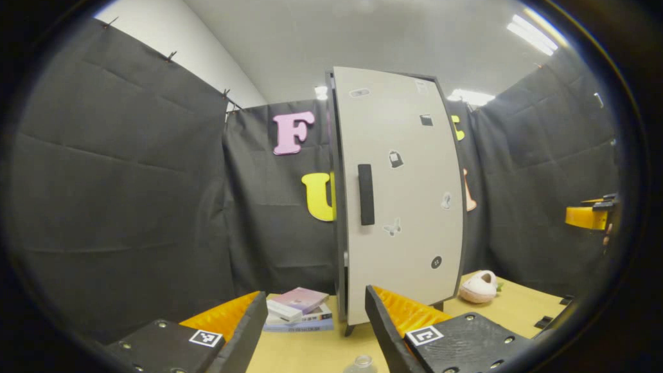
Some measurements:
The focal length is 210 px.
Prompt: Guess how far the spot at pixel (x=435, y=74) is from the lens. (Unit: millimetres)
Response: approximately 2363mm

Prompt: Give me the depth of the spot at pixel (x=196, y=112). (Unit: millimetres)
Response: approximately 952mm

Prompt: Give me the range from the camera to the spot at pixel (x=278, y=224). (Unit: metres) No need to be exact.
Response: approximately 1.13m

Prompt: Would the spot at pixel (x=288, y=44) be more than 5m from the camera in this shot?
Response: no

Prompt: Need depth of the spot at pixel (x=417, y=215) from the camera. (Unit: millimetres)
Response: approximately 478mm

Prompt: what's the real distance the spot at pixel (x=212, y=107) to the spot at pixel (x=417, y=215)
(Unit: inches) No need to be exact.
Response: approximately 55in

